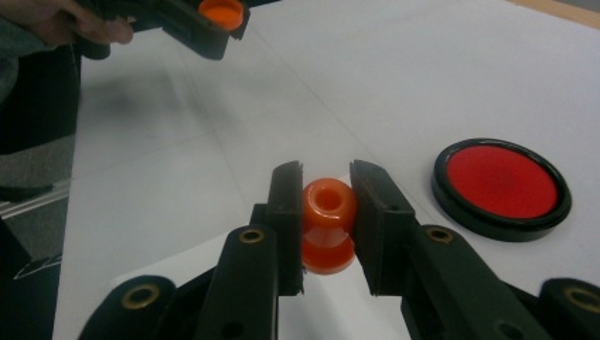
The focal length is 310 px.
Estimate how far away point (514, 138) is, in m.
0.213
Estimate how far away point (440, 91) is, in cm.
25.8
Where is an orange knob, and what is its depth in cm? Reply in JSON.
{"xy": [327, 197], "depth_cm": 8.5}
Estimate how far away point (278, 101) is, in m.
0.268
